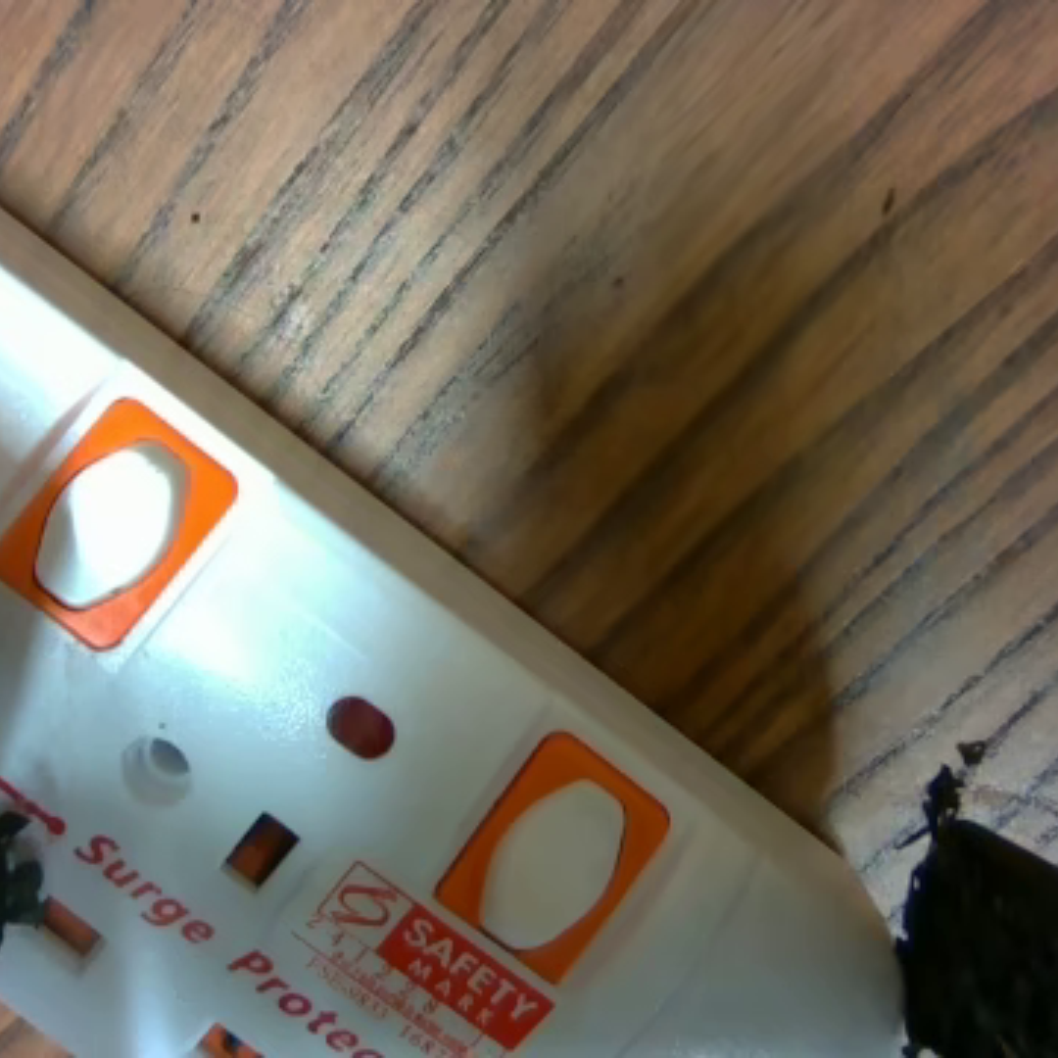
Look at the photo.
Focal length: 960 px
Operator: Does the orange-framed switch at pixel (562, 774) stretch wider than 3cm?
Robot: No.
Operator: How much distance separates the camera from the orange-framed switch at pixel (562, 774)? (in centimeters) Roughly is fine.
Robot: 10
